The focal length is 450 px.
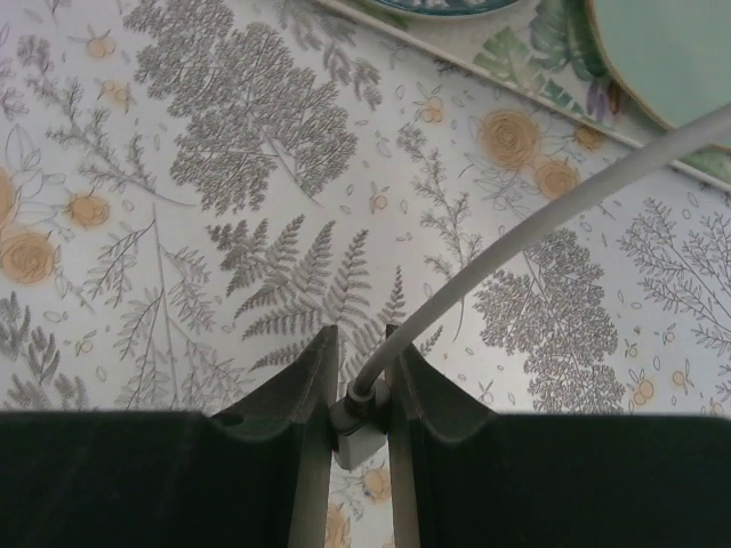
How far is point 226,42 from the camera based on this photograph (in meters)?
0.26

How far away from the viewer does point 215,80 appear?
0.26m

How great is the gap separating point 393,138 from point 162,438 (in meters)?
0.26

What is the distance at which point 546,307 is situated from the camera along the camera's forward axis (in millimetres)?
275

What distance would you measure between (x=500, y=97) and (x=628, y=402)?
0.21 metres

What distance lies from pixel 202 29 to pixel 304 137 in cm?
8.7

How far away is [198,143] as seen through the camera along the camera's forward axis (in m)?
0.25

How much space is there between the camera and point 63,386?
23.3 centimetres

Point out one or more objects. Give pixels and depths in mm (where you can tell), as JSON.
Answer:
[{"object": "cord", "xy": [537, 216]}, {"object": "jack plug", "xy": [360, 425], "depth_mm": 117}]

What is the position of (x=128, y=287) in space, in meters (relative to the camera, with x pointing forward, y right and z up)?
(0.242, -0.129, -0.004)

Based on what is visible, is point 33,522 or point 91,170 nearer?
point 33,522

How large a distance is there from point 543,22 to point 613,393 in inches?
9.37

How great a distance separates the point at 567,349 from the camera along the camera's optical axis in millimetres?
274

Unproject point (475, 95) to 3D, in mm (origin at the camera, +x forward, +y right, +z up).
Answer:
(280, 69, 115)

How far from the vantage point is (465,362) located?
264mm

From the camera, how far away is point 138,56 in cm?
25.3

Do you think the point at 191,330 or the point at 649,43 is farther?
the point at 649,43

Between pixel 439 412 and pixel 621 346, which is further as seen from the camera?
pixel 621 346
